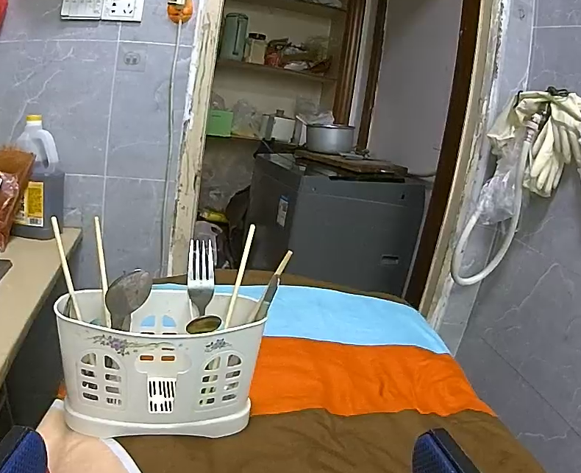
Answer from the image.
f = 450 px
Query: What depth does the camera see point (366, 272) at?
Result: 63.0 in
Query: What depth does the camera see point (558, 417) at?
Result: 34.1 in
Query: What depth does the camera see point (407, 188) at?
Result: 61.6 in
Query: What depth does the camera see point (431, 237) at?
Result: 50.5 in
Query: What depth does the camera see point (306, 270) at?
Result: 59.5 in
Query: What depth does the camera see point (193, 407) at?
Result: 15.3 in
